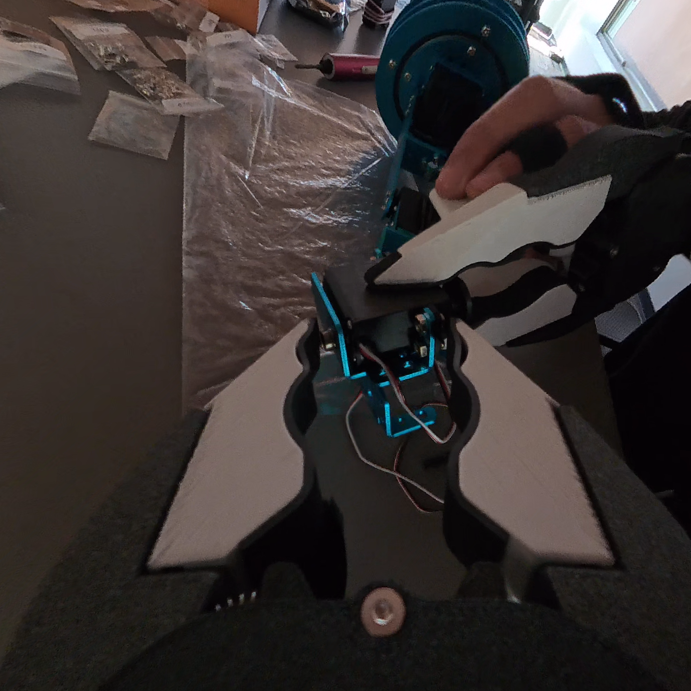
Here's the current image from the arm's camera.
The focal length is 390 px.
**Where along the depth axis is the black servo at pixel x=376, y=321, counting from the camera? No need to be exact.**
About 14 cm

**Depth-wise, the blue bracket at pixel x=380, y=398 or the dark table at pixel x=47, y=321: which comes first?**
The blue bracket

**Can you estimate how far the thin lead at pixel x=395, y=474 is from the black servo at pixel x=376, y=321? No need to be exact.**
About 8 cm

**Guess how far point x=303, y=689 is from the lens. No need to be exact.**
About 4 cm

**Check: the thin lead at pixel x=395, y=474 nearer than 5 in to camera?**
No

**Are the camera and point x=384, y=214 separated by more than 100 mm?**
Yes

